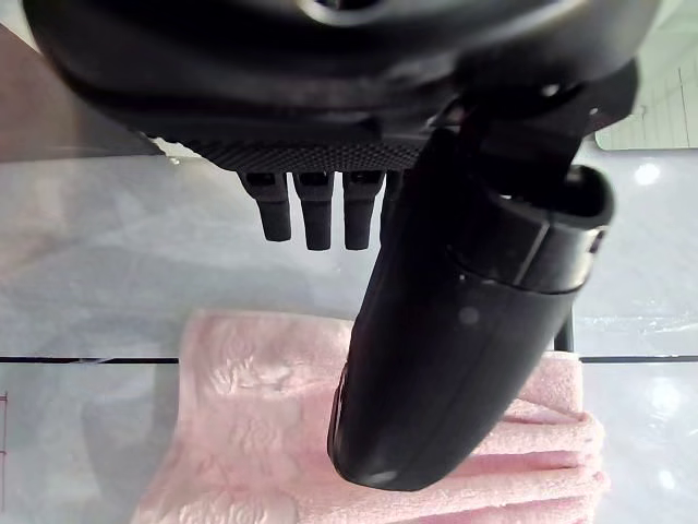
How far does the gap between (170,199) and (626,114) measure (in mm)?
398

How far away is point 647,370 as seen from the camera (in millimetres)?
327

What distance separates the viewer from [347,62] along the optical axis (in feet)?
0.143

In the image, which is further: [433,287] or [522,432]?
[522,432]

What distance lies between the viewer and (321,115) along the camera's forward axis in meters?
0.051

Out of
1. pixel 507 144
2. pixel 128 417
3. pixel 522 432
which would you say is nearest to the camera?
pixel 507 144

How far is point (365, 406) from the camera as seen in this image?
0.064 meters

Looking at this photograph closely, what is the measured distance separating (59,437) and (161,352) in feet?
0.452

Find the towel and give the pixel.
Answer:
(252, 436)

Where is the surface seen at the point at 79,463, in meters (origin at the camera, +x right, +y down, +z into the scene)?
(-0.292, 0.192, 0.337)

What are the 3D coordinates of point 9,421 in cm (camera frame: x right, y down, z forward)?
(-37.7, 15.5, 34.4)

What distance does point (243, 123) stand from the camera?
53 millimetres

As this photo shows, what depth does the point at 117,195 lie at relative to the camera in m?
0.361

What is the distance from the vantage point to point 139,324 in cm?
34.8

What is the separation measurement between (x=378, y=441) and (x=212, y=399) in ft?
0.865

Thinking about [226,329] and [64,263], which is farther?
[64,263]

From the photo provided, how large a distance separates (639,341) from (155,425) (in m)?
0.495

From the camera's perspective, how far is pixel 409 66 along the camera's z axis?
0.144 ft
